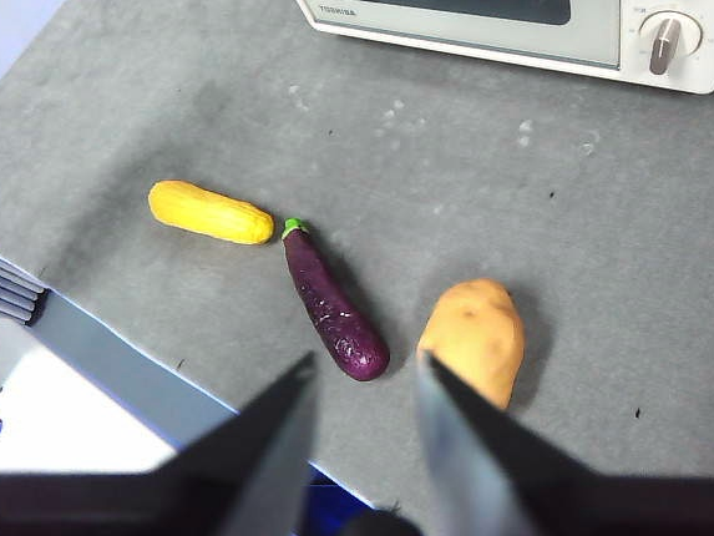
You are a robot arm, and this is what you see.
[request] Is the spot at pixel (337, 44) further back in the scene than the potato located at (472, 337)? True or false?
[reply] True
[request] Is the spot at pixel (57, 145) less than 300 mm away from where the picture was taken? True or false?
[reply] False
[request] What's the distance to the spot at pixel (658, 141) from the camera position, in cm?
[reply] About 40.4 cm.
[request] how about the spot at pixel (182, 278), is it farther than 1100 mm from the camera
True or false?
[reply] False
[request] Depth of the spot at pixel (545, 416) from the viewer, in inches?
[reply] I'd estimate 14.2 in.
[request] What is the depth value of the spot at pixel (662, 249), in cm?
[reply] It's roughly 37.3 cm from the lens.
